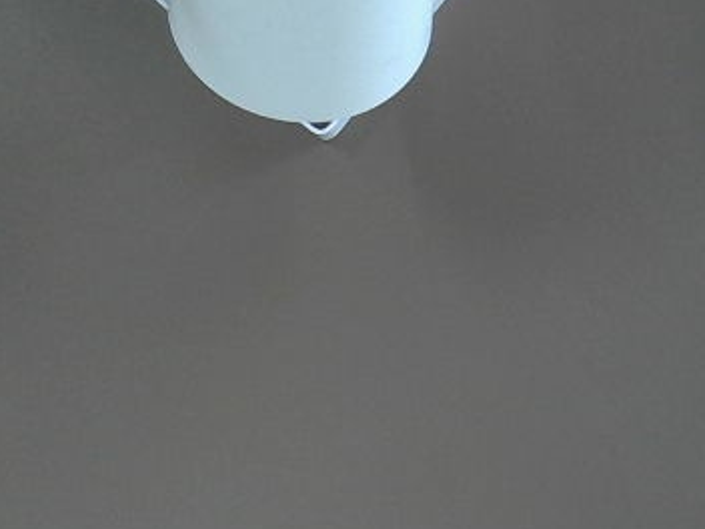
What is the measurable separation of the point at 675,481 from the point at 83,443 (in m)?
0.23

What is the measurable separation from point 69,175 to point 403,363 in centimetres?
14.9

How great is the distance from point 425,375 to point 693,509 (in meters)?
0.11

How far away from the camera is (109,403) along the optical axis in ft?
1.20

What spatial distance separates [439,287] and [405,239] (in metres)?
0.02

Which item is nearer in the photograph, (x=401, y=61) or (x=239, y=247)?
(x=401, y=61)

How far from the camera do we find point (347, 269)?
0.35 m

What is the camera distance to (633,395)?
1.110 feet

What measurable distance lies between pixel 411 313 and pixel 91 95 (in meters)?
0.15

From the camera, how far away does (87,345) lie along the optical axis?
367mm

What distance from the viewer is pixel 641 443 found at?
0.34m

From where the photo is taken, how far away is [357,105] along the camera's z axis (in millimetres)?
259

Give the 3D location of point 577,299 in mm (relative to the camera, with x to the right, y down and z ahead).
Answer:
(83, 13, 341)

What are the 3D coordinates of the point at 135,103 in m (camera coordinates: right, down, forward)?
(-0.083, -0.061, 0.365)

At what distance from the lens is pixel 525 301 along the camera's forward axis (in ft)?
1.13

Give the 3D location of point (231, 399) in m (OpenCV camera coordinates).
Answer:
(-0.047, 0.052, 0.358)

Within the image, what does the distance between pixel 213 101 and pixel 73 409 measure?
0.13 metres

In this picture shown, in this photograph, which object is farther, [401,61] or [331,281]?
[331,281]

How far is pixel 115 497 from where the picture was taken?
364mm

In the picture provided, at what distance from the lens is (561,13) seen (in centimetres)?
34.4
